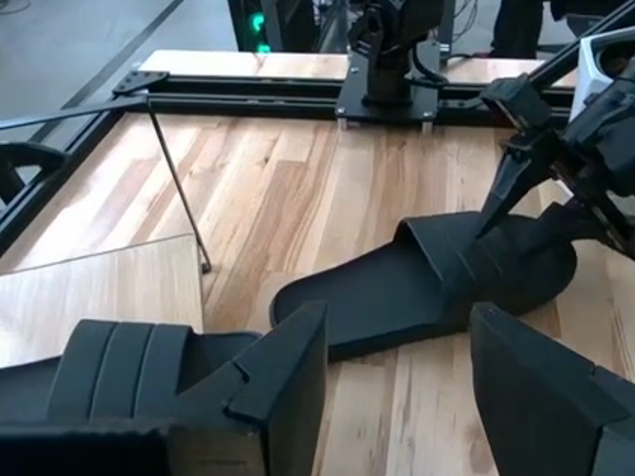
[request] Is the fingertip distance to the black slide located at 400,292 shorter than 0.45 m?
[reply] yep
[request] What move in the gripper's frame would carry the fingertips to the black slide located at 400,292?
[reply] right by 0.021 m, then down by 0.123 m, then forward by 0.272 m
